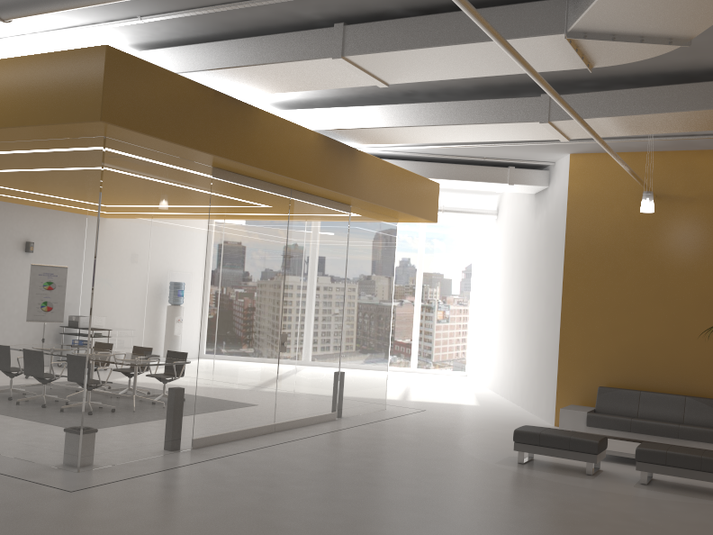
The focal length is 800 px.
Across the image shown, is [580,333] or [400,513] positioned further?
[580,333]

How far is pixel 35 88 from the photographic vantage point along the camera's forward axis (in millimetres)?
7490

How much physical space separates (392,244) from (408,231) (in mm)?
7723

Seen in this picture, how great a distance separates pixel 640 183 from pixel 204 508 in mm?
7767

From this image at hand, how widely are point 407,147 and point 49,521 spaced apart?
29.8 feet

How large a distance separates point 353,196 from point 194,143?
3.53 m

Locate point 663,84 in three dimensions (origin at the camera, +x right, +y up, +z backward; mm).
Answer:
(3450, 2059, -9097)

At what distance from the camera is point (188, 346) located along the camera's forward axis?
9.02m

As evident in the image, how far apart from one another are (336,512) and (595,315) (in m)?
7.43

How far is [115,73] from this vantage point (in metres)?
7.19

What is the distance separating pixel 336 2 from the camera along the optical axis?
7.16 meters

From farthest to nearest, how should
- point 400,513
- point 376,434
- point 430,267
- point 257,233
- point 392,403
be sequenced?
point 430,267, point 392,403, point 376,434, point 257,233, point 400,513

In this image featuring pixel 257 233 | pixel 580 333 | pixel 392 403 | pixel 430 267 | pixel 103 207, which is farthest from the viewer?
pixel 430 267

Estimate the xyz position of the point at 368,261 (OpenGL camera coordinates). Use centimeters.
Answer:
(19, 9, -1291)

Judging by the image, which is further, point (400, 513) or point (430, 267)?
point (430, 267)

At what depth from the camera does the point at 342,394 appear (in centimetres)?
1231

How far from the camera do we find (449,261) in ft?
70.1

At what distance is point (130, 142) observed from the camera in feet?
26.3

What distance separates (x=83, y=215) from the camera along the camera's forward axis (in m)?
7.81

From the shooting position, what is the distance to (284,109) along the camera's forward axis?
37.5 feet

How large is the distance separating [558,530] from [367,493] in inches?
71.2

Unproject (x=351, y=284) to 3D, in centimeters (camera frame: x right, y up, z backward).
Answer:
(-8, -26, -1243)

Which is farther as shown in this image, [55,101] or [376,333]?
[376,333]
